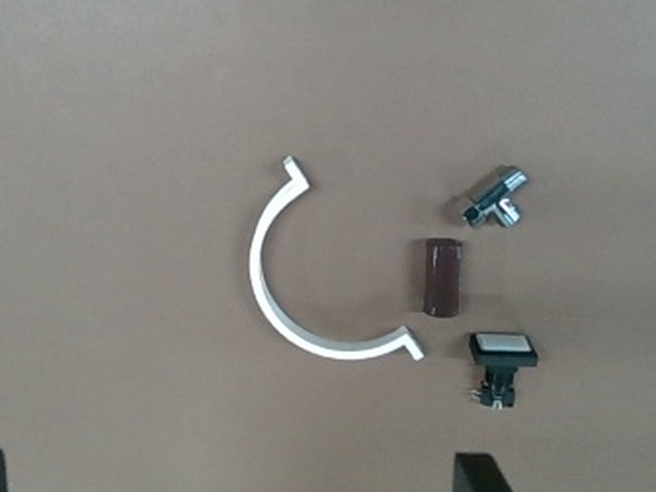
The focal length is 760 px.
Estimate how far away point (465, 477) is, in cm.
14.4
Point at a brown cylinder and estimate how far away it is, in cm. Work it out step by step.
Position in the image: (442, 254)
Edges: (441, 317), (444, 239)
Apparent span = √((444 - 441)² + (317 - 239)²) = 78 px
Real span ≈ 6.5 cm
Distance = focal length · real span / apparent span = 760 · 6.5 / 78 = 63.3 cm
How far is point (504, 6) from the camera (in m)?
0.597
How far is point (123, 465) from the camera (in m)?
0.689
